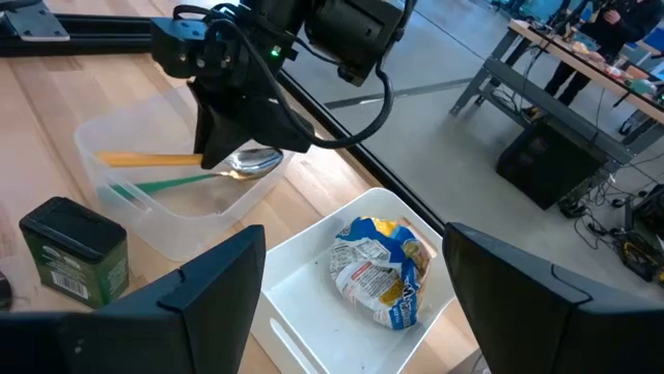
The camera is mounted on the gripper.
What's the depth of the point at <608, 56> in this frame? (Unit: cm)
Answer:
roughly 233.8 cm
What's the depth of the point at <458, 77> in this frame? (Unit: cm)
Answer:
roughly 368.4 cm
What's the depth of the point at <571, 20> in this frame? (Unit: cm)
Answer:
roughly 226.6 cm
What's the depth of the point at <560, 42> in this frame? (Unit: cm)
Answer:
roughly 225.0 cm
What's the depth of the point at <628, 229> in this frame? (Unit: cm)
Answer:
roughly 252.9 cm
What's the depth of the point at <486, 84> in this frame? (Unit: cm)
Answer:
roughly 290.5 cm
